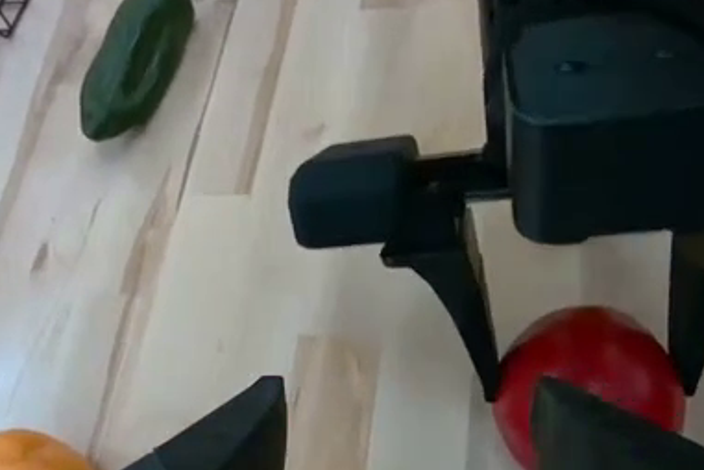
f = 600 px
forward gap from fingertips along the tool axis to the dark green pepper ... 298 mm
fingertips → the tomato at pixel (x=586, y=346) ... 126 mm
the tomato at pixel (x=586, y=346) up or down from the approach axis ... down
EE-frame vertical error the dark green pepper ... up: 69 mm
